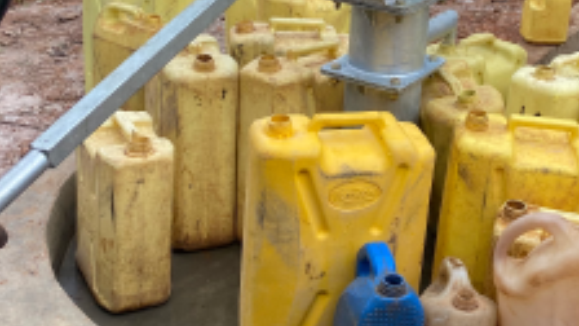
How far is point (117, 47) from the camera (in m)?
2.86
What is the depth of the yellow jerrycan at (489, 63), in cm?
314.6
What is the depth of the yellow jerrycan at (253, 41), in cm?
288.6
